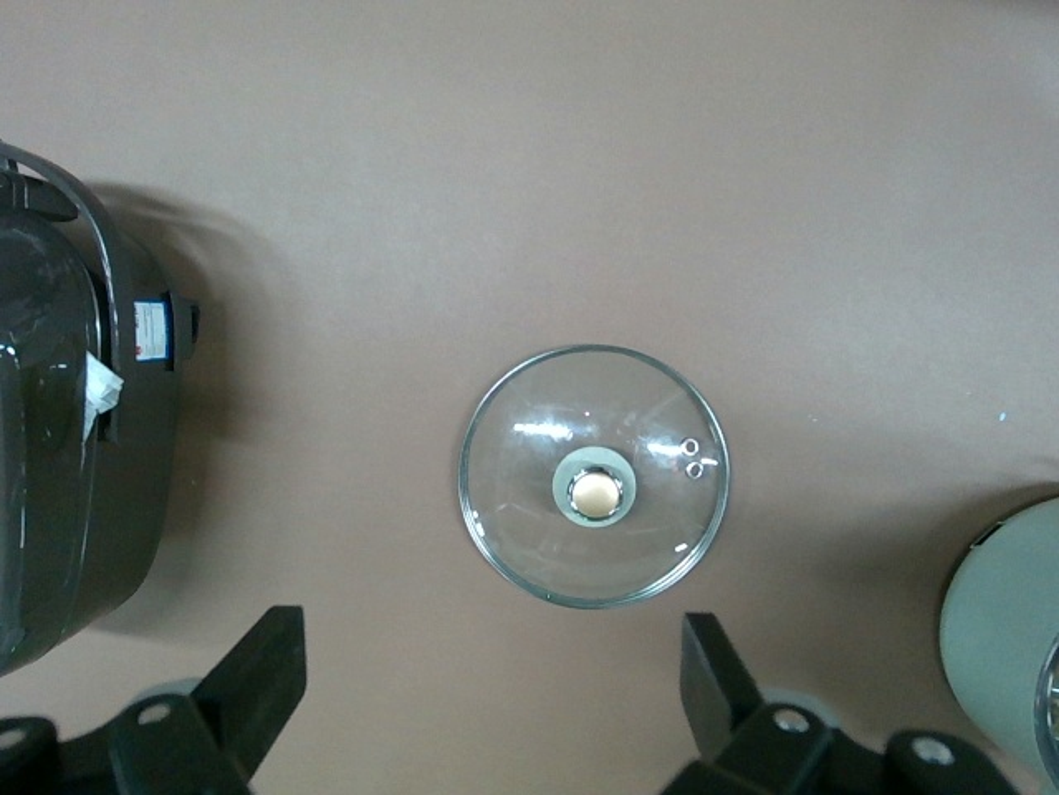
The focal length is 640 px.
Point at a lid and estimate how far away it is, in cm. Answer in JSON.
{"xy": [646, 530], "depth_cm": 57.4}
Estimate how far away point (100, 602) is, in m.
0.508
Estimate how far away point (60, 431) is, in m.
0.434
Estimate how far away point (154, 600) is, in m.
0.605
